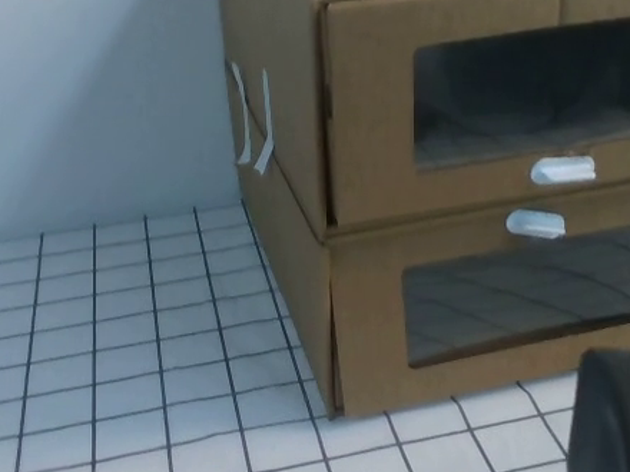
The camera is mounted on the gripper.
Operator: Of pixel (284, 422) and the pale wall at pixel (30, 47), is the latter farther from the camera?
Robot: Yes.
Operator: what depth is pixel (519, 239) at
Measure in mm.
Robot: ~521 millimetres.
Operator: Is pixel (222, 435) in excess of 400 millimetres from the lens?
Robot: Yes.
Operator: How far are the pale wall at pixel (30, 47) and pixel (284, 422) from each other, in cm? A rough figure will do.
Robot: ~38 centimetres.
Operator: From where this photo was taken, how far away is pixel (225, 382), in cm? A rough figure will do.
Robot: ~60 centimetres.
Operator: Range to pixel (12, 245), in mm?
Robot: ~783 millimetres.
